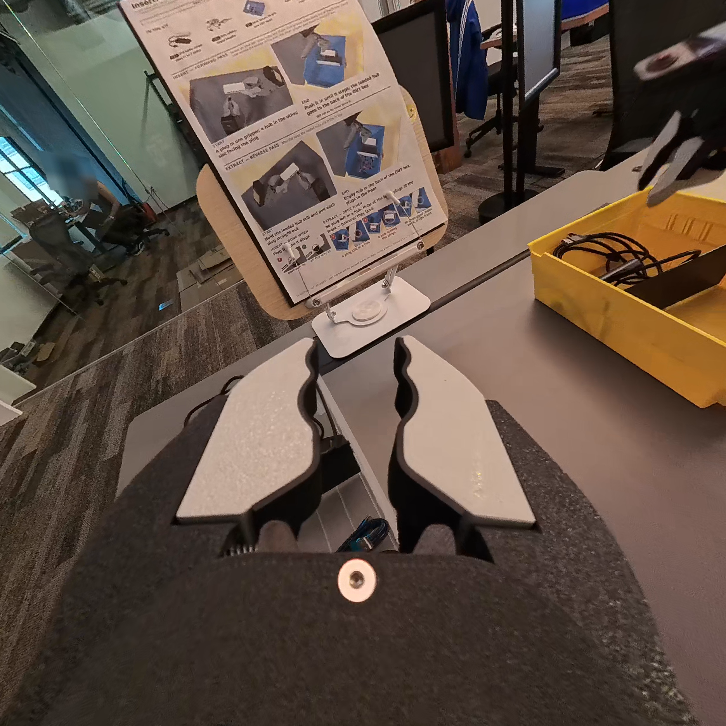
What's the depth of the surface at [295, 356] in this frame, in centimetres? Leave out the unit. 11.1
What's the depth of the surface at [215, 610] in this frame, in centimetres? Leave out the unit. 4.6
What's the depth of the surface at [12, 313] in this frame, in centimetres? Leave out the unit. 334.2
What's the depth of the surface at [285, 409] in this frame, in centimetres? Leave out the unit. 8.8
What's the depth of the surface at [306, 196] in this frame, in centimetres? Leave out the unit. 44.8
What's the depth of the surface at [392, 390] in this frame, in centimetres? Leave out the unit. 50.0
